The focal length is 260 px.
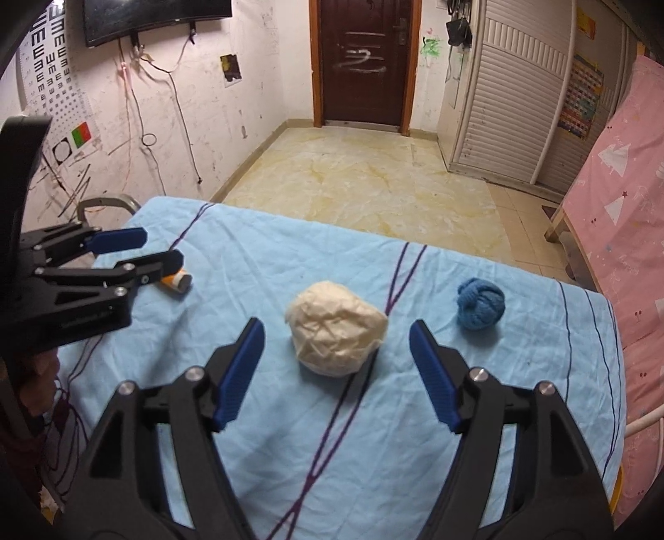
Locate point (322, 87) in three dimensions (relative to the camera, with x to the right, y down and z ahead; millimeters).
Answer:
(-126, -1574, 1916)

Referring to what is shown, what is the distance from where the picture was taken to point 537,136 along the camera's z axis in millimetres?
1242

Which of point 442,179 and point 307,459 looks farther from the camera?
point 442,179

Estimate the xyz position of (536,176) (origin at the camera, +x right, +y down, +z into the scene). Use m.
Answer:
(1.570, -0.671, 1.467)

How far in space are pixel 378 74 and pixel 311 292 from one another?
2332 mm

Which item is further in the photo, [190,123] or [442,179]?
[442,179]

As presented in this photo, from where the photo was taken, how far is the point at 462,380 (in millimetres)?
70

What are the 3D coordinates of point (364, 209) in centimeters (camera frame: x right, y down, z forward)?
(15.9, -28.7, 139.2)

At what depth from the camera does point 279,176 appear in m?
1.63

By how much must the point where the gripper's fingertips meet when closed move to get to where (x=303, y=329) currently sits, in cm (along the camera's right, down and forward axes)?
(-1.8, -0.1, 0.2)

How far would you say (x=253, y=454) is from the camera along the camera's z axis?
108 mm

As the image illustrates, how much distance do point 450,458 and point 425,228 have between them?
4.276 feet

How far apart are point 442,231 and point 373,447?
1331mm

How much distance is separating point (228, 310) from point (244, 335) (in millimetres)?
81

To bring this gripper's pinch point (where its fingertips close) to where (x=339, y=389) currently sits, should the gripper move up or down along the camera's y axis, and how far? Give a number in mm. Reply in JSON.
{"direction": "down", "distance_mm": 37}

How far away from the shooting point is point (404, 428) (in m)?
0.12

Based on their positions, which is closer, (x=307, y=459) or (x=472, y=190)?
(x=307, y=459)

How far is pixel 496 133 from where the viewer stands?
135.7 cm

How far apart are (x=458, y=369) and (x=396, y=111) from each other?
2.43m

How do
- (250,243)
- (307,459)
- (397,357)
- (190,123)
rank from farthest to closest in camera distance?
(190,123) → (250,243) → (397,357) → (307,459)

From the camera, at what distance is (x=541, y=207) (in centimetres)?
148.7

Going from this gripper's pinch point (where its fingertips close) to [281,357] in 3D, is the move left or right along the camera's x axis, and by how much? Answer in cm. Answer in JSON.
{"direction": "left", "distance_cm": 3.5}

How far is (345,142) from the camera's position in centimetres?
195.7

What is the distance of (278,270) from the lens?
0.19m

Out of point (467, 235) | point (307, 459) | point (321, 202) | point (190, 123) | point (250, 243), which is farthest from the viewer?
point (321, 202)

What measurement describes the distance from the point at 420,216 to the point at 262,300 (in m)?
1.33

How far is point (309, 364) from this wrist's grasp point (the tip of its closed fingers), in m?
0.03
